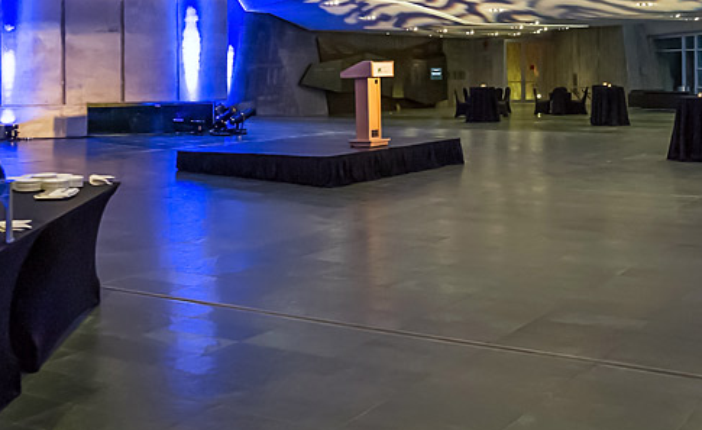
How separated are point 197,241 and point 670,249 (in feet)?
12.2

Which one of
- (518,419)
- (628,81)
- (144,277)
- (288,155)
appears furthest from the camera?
(628,81)

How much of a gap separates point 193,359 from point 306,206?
17.0ft

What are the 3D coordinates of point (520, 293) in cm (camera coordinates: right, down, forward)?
(100, 46, 547)

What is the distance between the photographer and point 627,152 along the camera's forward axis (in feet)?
48.6

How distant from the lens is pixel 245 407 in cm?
385

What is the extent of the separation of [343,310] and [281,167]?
263 inches

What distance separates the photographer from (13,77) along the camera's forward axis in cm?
2213

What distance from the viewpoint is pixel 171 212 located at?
376 inches

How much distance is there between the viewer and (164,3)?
24237mm

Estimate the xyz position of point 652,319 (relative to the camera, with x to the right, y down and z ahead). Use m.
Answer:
(1.57, 0.55, 4.74)

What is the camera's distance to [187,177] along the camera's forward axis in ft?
42.4

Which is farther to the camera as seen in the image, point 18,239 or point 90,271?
point 90,271

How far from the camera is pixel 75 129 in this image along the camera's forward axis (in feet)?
75.4

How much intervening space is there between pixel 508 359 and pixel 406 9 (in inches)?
925

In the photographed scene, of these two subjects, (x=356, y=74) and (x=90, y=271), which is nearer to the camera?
(x=90, y=271)

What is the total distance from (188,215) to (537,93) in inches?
1129

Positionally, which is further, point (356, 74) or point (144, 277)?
point (356, 74)

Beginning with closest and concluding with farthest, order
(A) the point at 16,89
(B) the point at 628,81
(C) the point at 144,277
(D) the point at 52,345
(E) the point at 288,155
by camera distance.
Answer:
(D) the point at 52,345 → (C) the point at 144,277 → (E) the point at 288,155 → (A) the point at 16,89 → (B) the point at 628,81

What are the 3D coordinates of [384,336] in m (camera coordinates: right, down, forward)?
(0.18, 0.59, 4.72)

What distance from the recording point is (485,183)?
11238 millimetres

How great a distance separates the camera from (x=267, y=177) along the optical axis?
478 inches

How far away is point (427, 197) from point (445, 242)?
9.26ft
